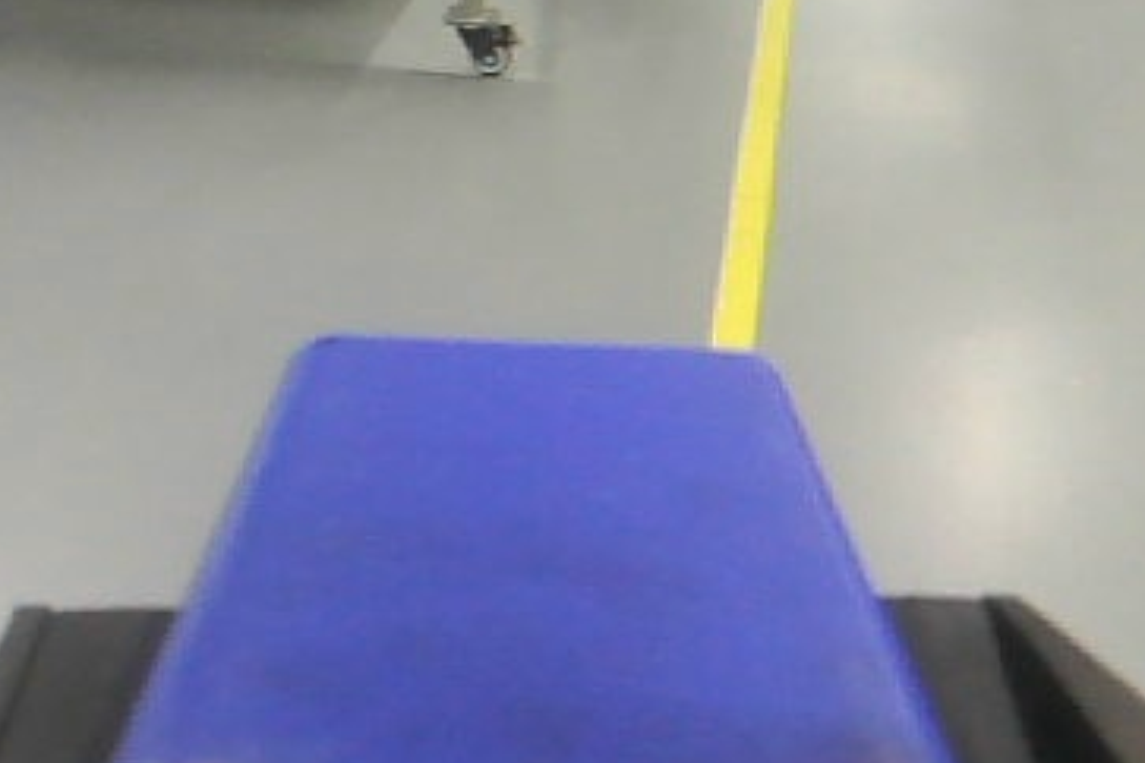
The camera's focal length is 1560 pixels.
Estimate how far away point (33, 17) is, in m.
2.862
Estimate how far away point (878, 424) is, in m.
1.837
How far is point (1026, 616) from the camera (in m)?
0.113
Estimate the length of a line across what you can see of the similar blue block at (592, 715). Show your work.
Physical span ≈ 4.4 cm
Edge pixels: (137, 715), (928, 715)
Apparent span = 928 − 137 = 791 px
